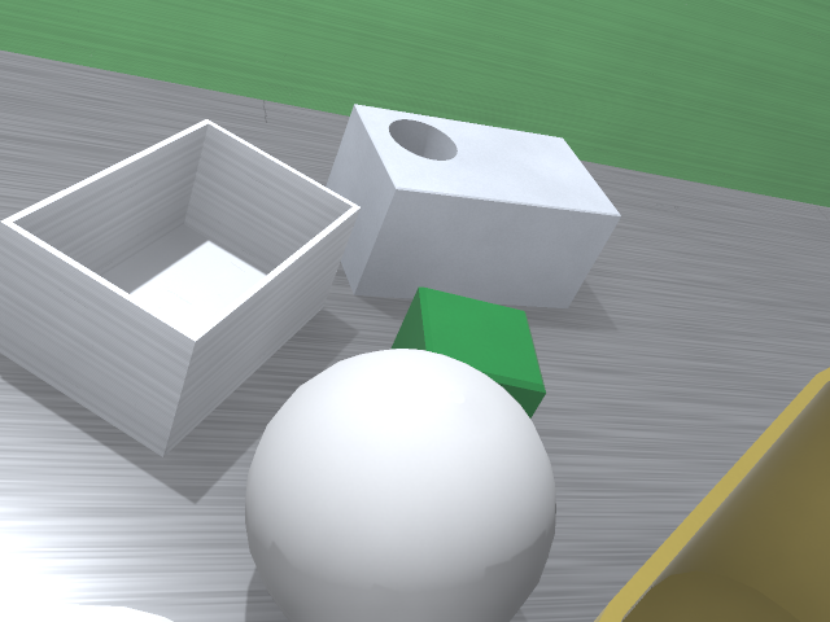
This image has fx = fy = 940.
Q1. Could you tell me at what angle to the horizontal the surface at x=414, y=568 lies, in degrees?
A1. 64

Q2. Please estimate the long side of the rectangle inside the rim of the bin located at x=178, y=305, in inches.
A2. 3.1

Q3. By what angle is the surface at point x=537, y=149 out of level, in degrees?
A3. 0

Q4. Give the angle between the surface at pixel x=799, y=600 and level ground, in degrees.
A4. 90

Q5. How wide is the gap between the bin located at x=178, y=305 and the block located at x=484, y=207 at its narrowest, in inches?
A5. 0.6

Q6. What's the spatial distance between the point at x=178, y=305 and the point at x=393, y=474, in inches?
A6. 4.9

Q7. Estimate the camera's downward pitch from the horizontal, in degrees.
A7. 36

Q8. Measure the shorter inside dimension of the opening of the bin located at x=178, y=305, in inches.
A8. 2.0

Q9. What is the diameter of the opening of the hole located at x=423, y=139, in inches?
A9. 1.0

